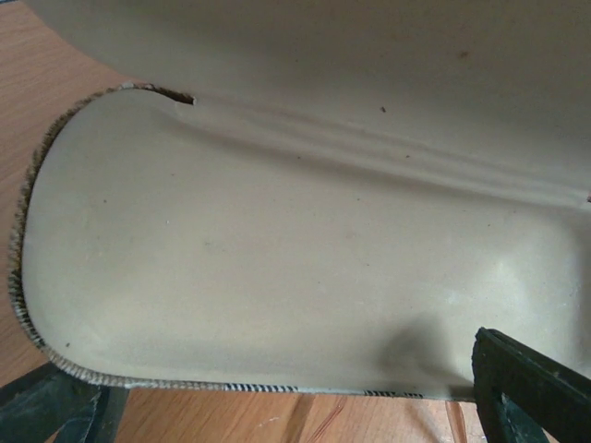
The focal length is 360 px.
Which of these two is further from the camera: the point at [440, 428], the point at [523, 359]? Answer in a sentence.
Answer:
That would be the point at [440, 428].
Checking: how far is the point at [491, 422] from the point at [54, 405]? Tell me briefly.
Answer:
Somewhere around 3.7 in.
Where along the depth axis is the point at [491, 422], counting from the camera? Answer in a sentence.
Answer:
It's 3.3 in away.
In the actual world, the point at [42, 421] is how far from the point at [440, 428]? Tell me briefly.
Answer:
roughly 8.1 in
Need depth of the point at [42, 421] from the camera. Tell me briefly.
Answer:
2.6 in, roughly.
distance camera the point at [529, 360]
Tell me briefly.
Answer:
Close to 2.9 in.
